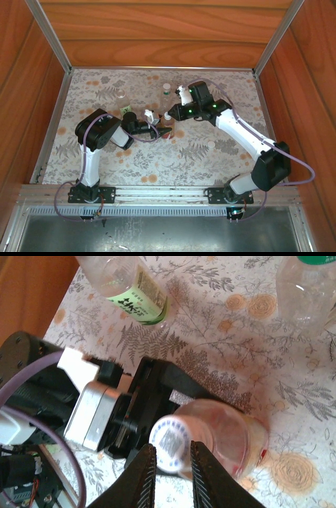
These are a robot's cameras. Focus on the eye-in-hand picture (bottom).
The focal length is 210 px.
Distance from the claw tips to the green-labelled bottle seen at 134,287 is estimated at 0.23 metres.
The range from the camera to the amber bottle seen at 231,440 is 0.13 metres.
